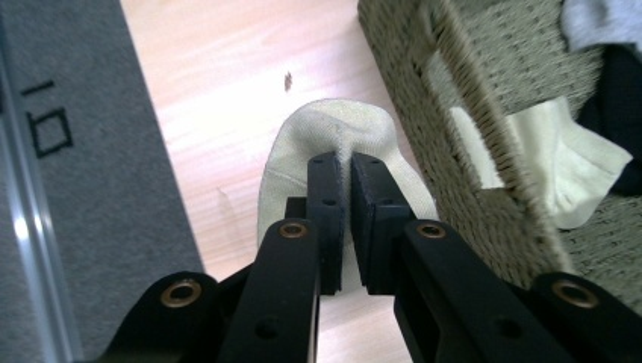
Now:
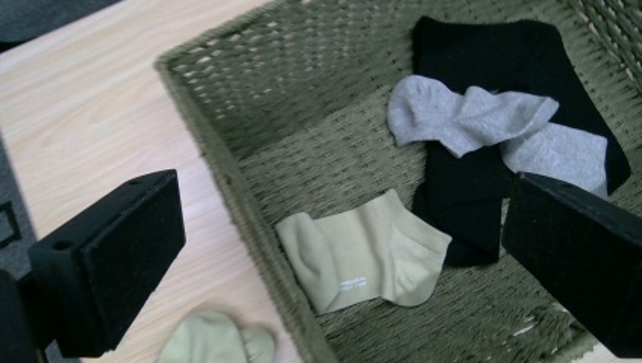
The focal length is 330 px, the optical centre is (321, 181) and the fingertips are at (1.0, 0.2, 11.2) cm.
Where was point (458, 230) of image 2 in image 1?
[636, 152]
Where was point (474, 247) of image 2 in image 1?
out of view
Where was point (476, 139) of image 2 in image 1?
out of view
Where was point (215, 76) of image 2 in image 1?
out of view
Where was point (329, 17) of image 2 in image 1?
out of view
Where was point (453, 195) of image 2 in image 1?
[636, 112]
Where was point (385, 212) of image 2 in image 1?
[554, 119]
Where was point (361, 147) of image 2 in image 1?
[523, 48]
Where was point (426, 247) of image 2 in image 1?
[596, 165]
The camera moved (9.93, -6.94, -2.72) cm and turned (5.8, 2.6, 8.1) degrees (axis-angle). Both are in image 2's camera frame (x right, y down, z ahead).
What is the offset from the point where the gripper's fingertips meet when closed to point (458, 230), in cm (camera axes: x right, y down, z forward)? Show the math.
In image 1: (636, 152)
Lens distortion: small
Without the rotation = (636, 152) rotated by (-5.8, -2.6, -8.1) degrees = (601, 145)
Parallax in x = 601 - 458 = 143 px
Pixels from centre = 601 - 321 = 280 px
Depth = (focal length * move right - pixels from centre * move ahead) / parallax = (330 * 9.93 - 280 * (-2.72)) / 143 = (3276.9 - (-761.6)) / 143 = 4038.5 / 143 = 28.2 cm
Right of the camera = (x - centre x) * depth / focal length = (458 - 321) * 28.2 / 330 = 11.7 cm
Down from the camera = (y - centre y) * depth / focal length = (230 - 181) * 28.2 / 330 = 4.2 cm
Offset = (right, down, depth) - fingertips = (11.7, 4.2, 28.2) - (1.0, 0.2, 11.2) = (10.7, 4.0, 17.0) cm
Between the fingers? no
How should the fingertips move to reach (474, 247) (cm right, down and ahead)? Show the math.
In image 1: out of view, so can't triangulate
Estimated depth ~ 27.4 cm
Right of the camera ~ 12.9 cm
Down from the camera ~ 5.5 cm
Offset = (right, down, depth) - fingertips = (12.9, 5.5, 27.4) - (1.0, 0.2, 11.2) = (11.9, 5.3, 16.2) cm
Between the fingers? no
